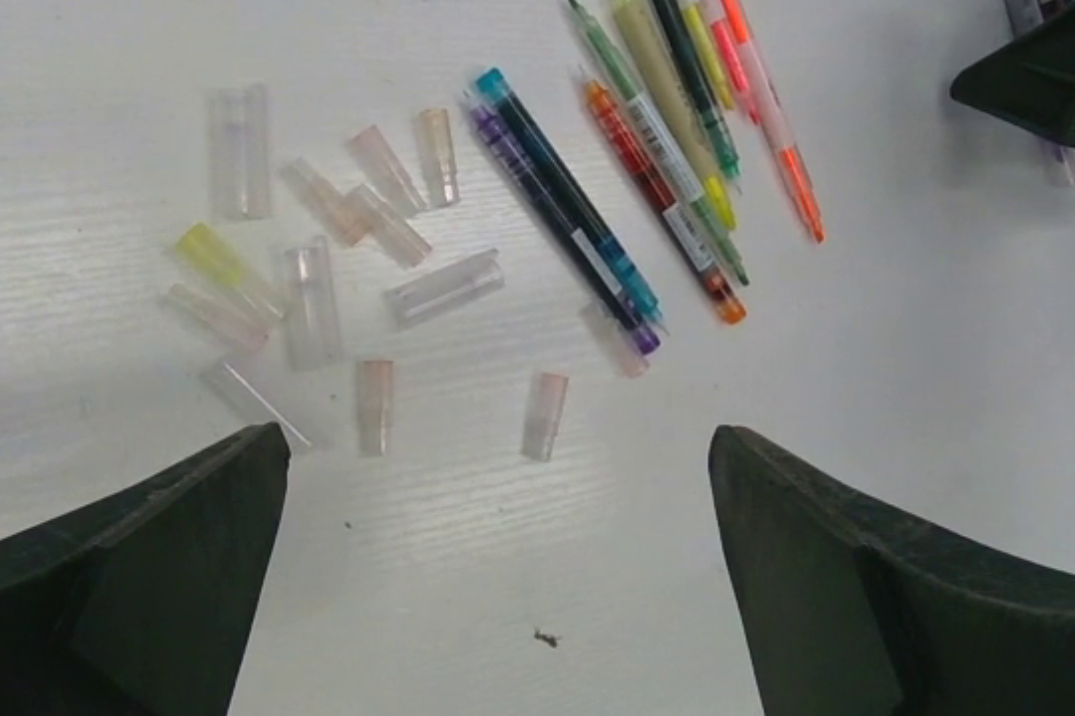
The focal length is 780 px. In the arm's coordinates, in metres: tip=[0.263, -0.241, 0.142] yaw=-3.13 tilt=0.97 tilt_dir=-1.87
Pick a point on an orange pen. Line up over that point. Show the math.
Orange pen: pixel (776, 130)
Where the gripper would land: (357, 410)
Offset right in the picture ≈ 0.177 m
Offset up in the picture ≈ 0.115 m
Picture right, in the arm's axes = (cos(yaw), sin(yaw)) = (cos(-3.13), sin(-3.13)) = (-1.000, -0.012)
Picture up, in the arm's axes = (-sin(yaw), cos(yaw)) = (0.012, -1.000)
Move = offset right × picture right + offset up × picture up = 0.177 × (-1.000, -0.012) + 0.115 × (0.012, -1.000) = (-0.176, -0.117) m
Target = tip + move = (0.263, -0.241) + (-0.176, -0.117) = (0.087, -0.358) m
Length of the move = √((-0.176)² + (-0.117)²) = 0.211 m
Lined up already (within 0.02 m)? 0.211 ≥ 0.02, so no
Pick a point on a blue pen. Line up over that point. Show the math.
Blue pen: pixel (503, 100)
Where the gripper would land: (357, 410)
Offset right in the picture ≈ 0.051 m
Offset up in the picture ≈ 0.110 m
Picture right, in the arm's axes = (cos(yaw), sin(yaw)) = (cos(-3.13), sin(-3.13)) = (-1.000, -0.012)
Picture up, in the arm's axes = (-sin(yaw), cos(yaw)) = (0.012, -1.000)
Move = offset right × picture right + offset up × picture up = 0.051 × (-1.000, -0.012) + 0.110 × (0.012, -1.000) = (-0.050, -0.111) m
Target = tip + move = (0.263, -0.241) + (-0.050, -0.111) = (0.213, -0.352) m
Length of the move = √((-0.050)² + (-0.111)²) = 0.122 m
Lined up already (within 0.02 m)? 0.122 ≥ 0.02, so no
